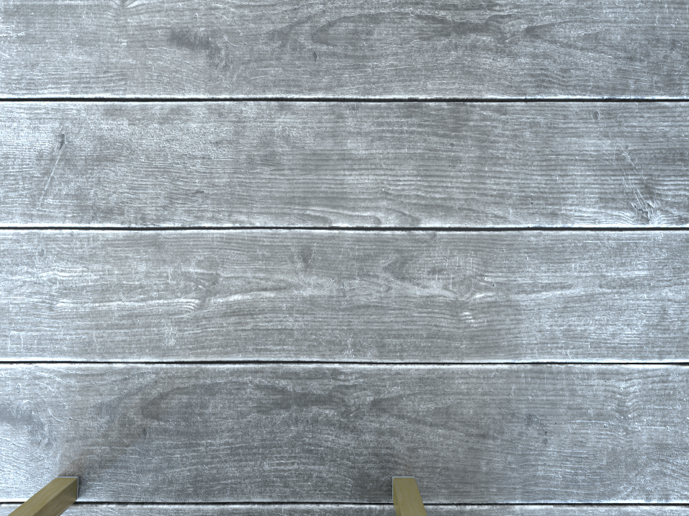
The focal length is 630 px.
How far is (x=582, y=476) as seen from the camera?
0.84 m

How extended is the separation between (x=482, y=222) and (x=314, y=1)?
1.24ft

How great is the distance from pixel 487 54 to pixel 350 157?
0.24m

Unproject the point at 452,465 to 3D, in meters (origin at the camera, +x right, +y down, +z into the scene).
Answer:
(0.14, 0.26, 0.84)

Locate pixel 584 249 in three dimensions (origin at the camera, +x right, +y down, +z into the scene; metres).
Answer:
(0.32, -0.01, 0.84)

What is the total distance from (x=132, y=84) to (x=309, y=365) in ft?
1.46

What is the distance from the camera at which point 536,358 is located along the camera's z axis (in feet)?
2.76

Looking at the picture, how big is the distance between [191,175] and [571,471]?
2.03 feet

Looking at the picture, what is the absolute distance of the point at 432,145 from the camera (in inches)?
33.0

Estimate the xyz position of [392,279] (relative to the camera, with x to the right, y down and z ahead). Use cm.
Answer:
(6, 3, 84)

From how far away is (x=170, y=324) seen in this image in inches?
33.0

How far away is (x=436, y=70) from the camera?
2.75 ft

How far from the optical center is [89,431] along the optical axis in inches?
33.0

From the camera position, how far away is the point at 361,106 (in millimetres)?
838

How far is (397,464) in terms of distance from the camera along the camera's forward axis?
842 millimetres

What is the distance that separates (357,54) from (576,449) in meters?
0.59

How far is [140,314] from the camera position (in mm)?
838

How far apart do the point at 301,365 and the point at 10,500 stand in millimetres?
400
